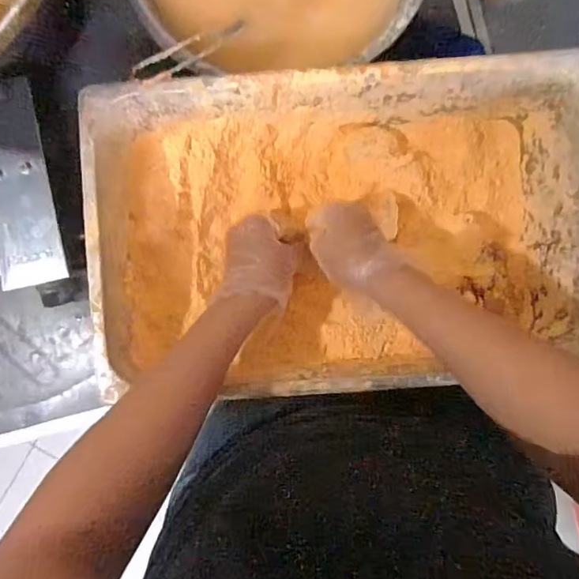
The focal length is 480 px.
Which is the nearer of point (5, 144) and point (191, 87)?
point (191, 87)

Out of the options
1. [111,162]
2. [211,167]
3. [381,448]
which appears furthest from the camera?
[211,167]

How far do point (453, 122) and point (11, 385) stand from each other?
672mm

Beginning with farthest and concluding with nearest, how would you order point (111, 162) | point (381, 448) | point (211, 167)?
1. point (211, 167)
2. point (111, 162)
3. point (381, 448)

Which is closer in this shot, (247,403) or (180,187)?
(247,403)

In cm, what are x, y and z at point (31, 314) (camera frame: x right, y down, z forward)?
(-33.9, 3.2, 64.9)

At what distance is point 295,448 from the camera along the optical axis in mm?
465

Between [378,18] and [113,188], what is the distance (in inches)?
13.95

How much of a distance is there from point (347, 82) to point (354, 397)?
0.321 meters

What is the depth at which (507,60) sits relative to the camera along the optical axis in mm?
468

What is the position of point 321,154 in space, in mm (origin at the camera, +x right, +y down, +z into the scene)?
(43, -175, 610)

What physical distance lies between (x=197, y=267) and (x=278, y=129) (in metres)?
0.195

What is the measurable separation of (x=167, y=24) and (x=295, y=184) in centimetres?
22.8

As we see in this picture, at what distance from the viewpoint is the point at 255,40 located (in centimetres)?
53.3

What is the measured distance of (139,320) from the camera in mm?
560

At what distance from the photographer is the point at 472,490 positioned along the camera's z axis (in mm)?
399

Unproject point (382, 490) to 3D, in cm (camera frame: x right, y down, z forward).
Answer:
(8.5, 18.0, 43.3)

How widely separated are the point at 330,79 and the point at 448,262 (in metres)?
0.259

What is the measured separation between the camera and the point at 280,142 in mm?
598

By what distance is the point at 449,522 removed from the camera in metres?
0.400

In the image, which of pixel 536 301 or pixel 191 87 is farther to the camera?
pixel 536 301

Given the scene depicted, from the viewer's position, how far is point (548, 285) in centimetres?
56.0

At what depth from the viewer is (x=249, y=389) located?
48.5cm
